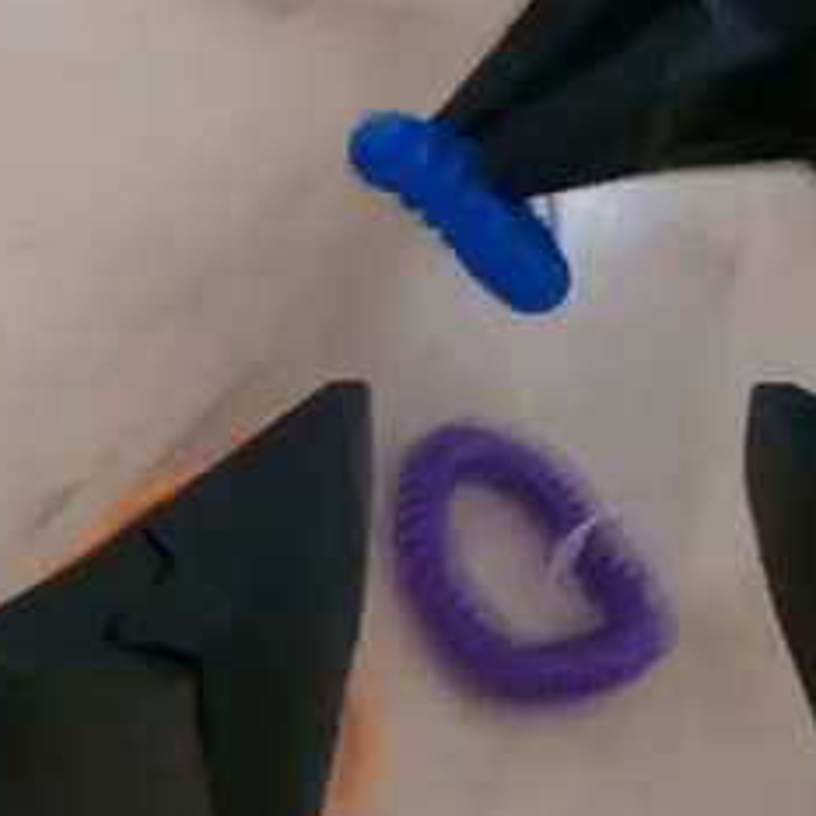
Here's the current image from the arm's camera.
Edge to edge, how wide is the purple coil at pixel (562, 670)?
About 0.051 m.
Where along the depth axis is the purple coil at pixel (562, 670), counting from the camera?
About 0.182 m.
